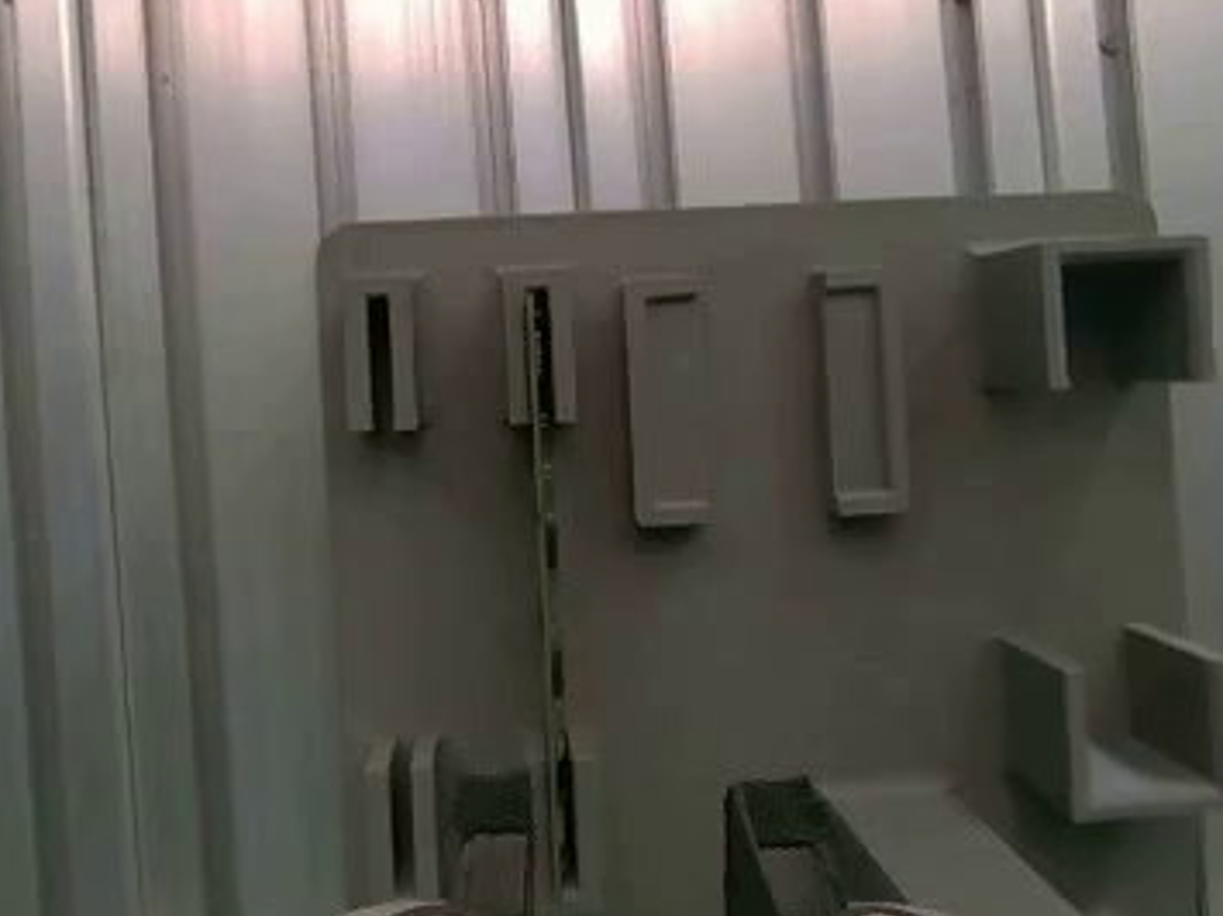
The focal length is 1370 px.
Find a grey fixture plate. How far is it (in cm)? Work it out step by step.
Pixel: (794, 594)
Edge pixels: (341, 677), (1126, 639)
Size in the image = √((1126 - 341)² + (677 - 639)²) = 786 px
Real size ≈ 19.1 cm
Depth = focal length × real size / size in the image = 1370 × 19.1 / 786 = 33.3 cm
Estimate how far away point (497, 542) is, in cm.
32.7
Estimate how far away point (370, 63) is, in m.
0.339
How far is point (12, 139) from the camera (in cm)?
33.8
